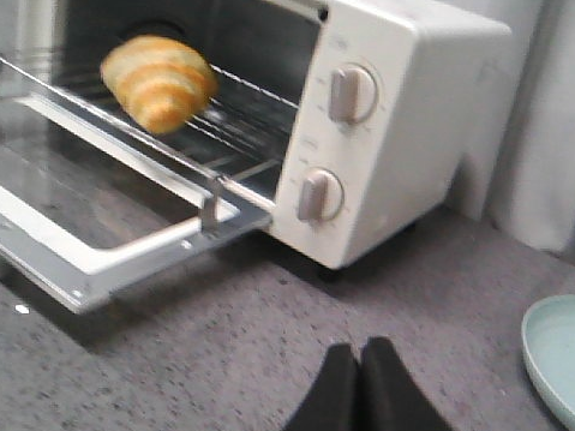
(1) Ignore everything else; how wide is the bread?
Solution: About 0.072 meters
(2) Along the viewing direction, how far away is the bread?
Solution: About 0.433 meters
